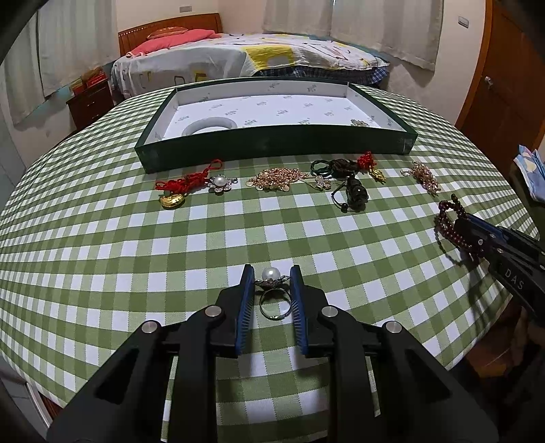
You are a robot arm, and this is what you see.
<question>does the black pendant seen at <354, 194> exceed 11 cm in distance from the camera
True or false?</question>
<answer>True</answer>
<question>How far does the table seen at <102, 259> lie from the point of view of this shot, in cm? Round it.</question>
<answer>13 cm</answer>
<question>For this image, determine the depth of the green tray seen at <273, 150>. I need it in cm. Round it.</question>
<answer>20 cm</answer>
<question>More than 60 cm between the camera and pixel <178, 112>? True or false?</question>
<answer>False</answer>
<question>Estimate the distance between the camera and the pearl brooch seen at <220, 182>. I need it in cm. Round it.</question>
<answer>17 cm</answer>
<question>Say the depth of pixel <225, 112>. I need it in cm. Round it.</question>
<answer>28 cm</answer>
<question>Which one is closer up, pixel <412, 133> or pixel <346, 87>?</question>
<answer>Pixel <412, 133></answer>
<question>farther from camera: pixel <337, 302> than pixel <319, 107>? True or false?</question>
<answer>False</answer>
